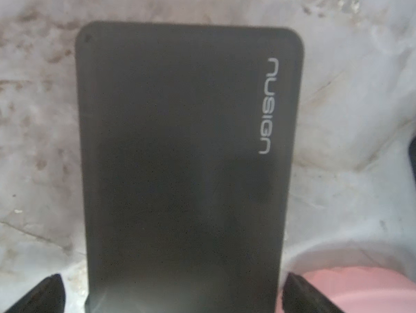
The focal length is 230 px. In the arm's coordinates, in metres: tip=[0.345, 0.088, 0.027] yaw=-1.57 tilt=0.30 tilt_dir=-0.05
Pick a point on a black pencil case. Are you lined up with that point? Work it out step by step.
Black pencil case: at (188, 165)
Spot straight below the gripper: (176, 288)
Offset right in the image ~ 0.004 m
Offset up in the image ~ 0.050 m
Image right, in the arm's axes = (cos(yaw), sin(yaw)) = (cos(-1.57), sin(-1.57)) = (0.001, -1.000)
Image up, in the arm's axes = (-sin(yaw), cos(yaw)) = (1.000, 0.001)
Move = offset right * image right + offset up * image up = 0.004 * (0.001, -1.000) + 0.050 * (1.000, 0.001) = (0.050, -0.004) m
Goal = tip + move = (0.345, 0.088) + (0.050, -0.004) = (0.395, 0.084) m
Length of the move = sqrt(0.050**2 + (-0.004)**2) = 0.050 m
Lined up (within 0.02 m)? 0.050 >= 0.02, so no
